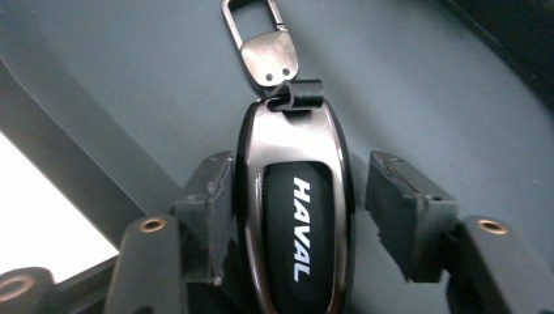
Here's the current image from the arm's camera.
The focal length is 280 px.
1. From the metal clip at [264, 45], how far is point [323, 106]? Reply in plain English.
Just about 4.4 centimetres.
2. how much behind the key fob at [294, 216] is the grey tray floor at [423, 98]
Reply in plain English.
The grey tray floor at [423, 98] is farther by 3.3 centimetres.
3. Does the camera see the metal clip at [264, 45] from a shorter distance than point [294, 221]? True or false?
false
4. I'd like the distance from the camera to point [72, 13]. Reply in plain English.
Somewhere near 11.5 centimetres.
